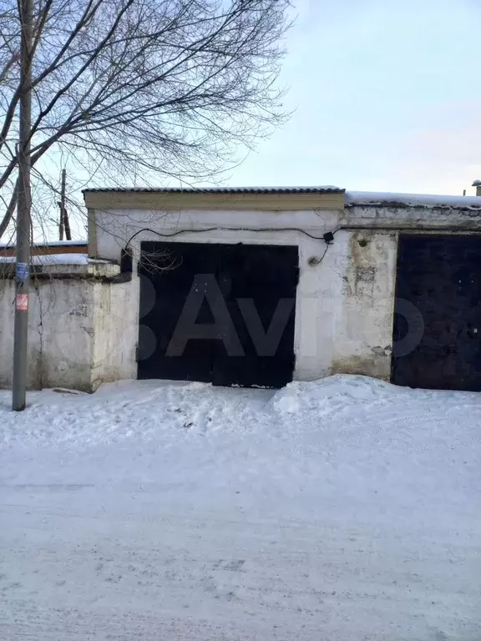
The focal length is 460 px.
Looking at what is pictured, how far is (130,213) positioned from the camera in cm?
713

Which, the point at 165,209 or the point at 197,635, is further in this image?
the point at 165,209

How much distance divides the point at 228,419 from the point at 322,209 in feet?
11.0

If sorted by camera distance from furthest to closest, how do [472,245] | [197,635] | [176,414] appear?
[472,245], [176,414], [197,635]

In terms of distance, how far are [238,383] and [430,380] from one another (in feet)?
9.51

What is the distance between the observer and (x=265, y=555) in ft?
9.46

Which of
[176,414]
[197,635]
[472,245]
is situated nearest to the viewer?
[197,635]

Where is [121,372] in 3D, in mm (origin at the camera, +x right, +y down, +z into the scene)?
(-1868, 819, 7238)

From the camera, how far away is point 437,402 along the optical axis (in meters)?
6.18

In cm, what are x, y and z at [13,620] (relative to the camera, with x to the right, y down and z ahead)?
(-114, 151, 233)

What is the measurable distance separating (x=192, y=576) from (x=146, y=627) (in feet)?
1.39

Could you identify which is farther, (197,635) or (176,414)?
(176,414)

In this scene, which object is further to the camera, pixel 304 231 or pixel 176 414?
pixel 304 231

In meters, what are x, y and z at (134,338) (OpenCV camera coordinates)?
(-1.67, 0.28, 7.24)

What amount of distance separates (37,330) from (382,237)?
5180 millimetres

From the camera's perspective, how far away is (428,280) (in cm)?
684

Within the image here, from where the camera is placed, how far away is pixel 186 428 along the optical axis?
5266mm

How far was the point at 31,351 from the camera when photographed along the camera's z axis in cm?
659

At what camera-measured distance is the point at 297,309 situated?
7.00 meters

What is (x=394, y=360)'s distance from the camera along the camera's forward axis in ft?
22.8

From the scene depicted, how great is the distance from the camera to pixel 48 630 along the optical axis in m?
2.27

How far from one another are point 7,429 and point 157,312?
111 inches

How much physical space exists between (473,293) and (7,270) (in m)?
6.67
